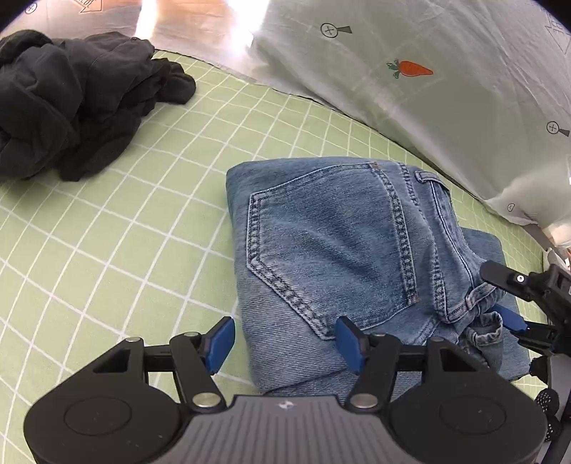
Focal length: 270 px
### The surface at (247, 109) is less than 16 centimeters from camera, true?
Nope.

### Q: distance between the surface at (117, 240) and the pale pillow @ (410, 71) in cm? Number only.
44.4

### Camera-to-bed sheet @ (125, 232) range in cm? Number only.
21.2

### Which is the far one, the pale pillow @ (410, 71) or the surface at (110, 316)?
pale pillow @ (410, 71)

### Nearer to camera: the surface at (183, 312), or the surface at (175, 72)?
surface at (183, 312)

